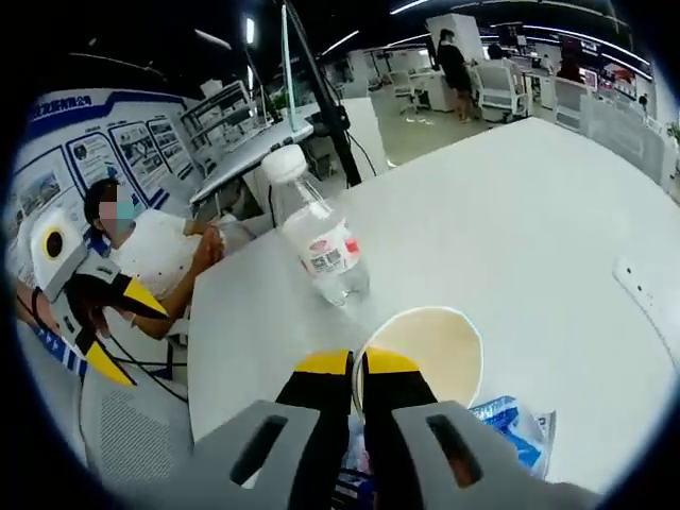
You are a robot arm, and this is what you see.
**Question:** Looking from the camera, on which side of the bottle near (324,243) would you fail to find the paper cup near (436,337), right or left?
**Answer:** left

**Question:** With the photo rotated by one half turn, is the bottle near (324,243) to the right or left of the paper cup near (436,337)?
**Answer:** right

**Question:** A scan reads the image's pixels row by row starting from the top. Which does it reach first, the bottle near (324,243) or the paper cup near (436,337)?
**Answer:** the bottle

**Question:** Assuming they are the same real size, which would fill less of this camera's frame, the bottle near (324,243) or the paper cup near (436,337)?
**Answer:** the bottle

